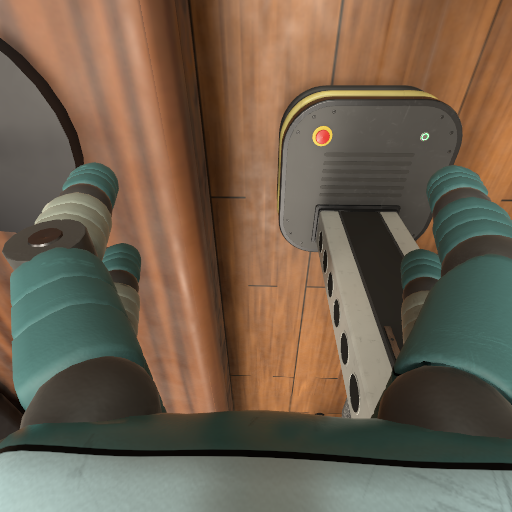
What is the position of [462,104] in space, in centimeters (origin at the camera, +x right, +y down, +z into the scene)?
(61.0, -44.8, 90.6)

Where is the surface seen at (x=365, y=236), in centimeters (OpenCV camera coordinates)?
(26.7, -4.7, 74.7)

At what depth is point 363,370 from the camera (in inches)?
18.34

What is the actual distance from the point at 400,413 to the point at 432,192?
86mm

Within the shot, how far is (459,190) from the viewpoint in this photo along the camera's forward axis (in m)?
0.093

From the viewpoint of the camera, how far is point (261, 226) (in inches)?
47.09

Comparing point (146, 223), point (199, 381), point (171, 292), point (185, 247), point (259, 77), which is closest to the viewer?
point (146, 223)

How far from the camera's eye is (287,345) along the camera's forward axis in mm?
1662

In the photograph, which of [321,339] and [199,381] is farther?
[321,339]

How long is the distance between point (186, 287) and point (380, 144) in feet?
2.045

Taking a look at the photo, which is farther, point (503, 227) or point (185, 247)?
point (185, 247)

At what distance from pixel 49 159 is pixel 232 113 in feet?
2.575

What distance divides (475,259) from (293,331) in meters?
1.577

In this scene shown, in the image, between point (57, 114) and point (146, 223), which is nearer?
point (57, 114)

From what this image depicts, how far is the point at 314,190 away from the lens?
0.828 m

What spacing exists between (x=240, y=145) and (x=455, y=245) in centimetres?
99.9

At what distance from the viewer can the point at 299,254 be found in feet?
4.180

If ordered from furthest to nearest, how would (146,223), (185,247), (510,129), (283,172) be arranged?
(510,129) → (283,172) → (185,247) → (146,223)

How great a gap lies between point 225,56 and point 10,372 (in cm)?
88.4

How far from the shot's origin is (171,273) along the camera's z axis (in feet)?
1.157

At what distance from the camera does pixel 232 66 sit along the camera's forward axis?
0.868m

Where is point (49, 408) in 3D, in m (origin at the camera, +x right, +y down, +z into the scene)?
(-0.028, 0.020, 0.041)

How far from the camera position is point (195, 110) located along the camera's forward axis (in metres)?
0.347
